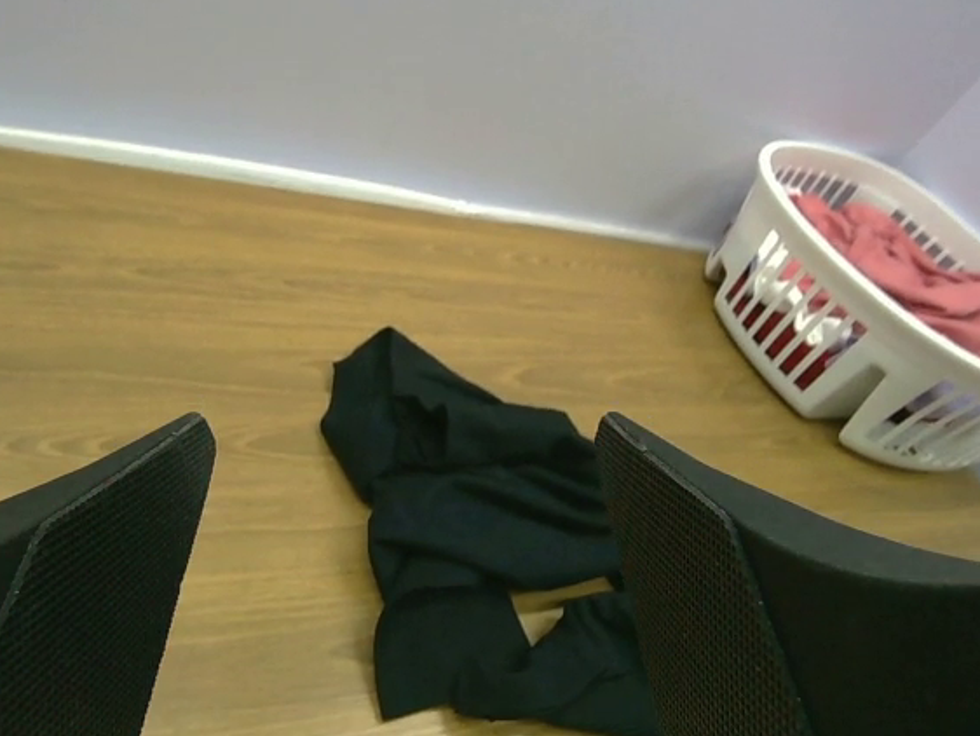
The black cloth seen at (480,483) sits 31.8 cm from the gripper's fingertips.
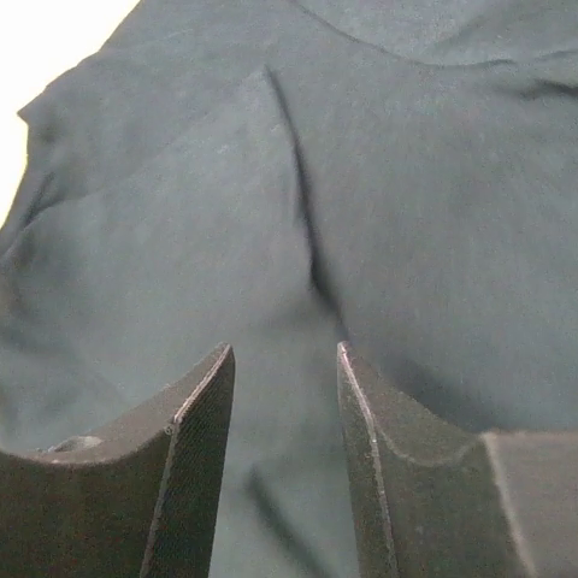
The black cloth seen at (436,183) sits 9.2 cm from the gripper's fingertips.
